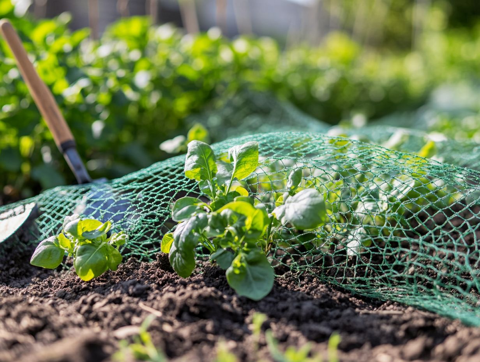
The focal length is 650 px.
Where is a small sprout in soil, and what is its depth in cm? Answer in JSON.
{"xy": [235, 218], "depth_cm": 68.5}
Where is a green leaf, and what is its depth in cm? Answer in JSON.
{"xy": [251, 275], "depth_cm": 67.8}
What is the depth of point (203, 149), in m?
0.753
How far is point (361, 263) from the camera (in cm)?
81.2
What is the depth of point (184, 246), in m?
0.693
